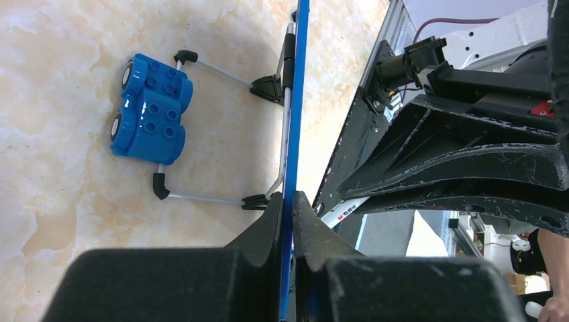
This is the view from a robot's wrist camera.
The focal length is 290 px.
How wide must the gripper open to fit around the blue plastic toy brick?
4.8 centimetres
